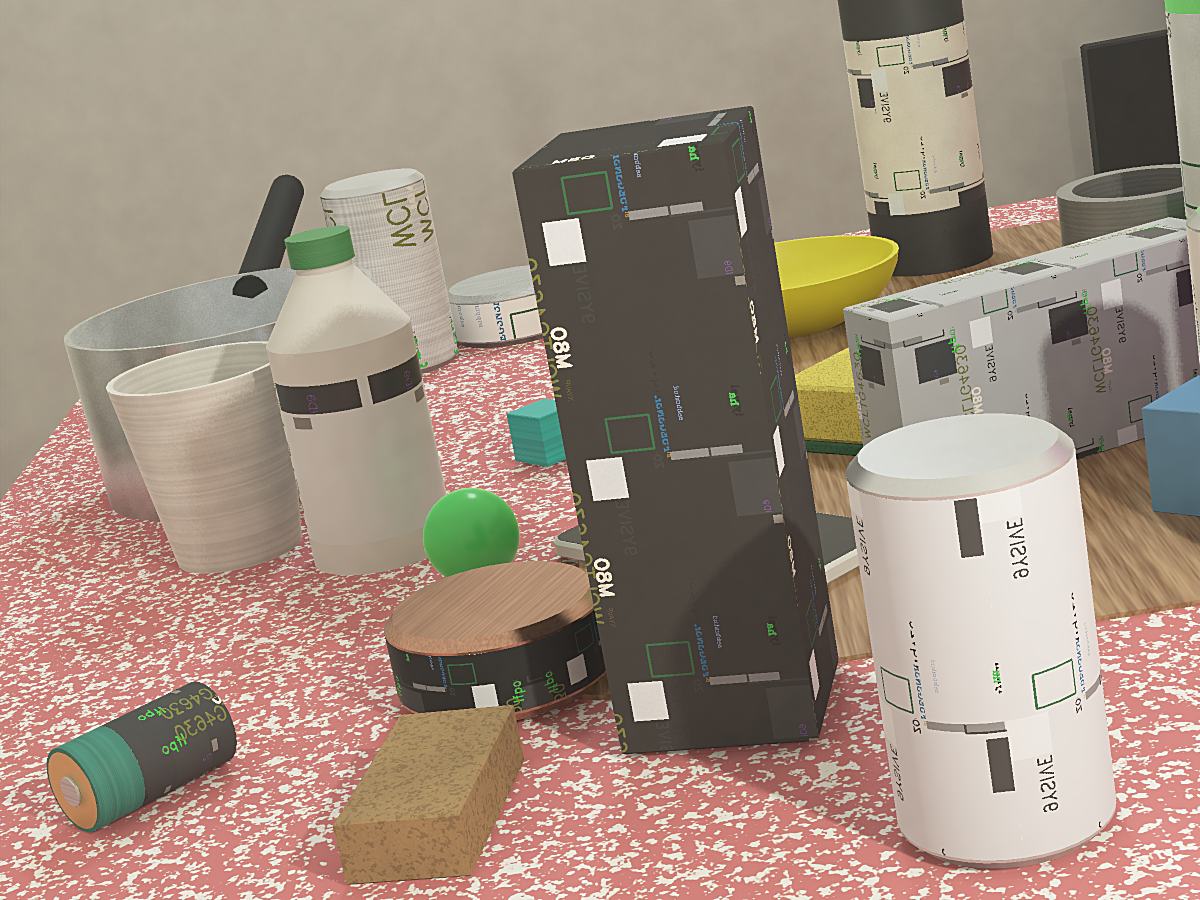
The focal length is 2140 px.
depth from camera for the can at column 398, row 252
The camera is 131.7 cm from the can at column 398, row 252.
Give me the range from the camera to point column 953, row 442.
Point column 953, row 442 sits about 62.3 cm away.
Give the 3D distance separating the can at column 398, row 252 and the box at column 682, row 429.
Close to 64.4 cm.
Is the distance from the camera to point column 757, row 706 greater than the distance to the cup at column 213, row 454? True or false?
False
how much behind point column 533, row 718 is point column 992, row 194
Point column 992, row 194 is farther by 300.3 cm.
